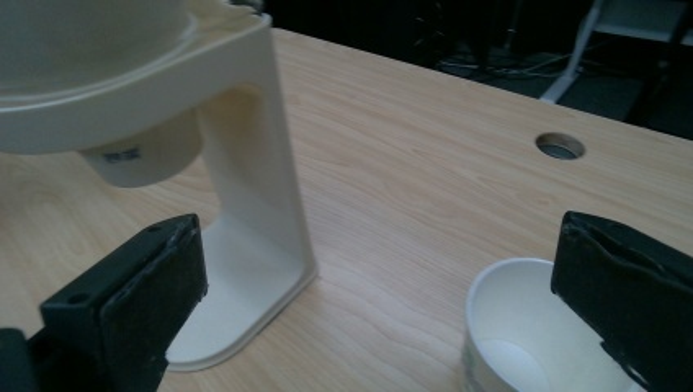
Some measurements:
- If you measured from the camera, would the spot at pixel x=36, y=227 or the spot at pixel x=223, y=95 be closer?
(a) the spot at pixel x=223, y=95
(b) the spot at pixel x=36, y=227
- a
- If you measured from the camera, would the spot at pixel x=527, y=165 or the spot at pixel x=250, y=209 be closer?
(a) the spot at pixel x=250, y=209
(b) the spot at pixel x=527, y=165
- a
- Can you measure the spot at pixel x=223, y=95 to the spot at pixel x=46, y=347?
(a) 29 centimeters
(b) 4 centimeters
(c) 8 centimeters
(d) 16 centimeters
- d
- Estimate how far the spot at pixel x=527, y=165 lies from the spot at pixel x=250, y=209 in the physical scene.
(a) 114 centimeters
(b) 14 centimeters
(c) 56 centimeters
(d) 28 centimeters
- d
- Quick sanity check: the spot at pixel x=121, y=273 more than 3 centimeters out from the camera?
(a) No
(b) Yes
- b
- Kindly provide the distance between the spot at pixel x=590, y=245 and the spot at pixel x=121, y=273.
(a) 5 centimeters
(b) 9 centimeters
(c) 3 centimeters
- b
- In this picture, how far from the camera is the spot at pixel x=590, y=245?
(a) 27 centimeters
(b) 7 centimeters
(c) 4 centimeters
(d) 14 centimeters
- b
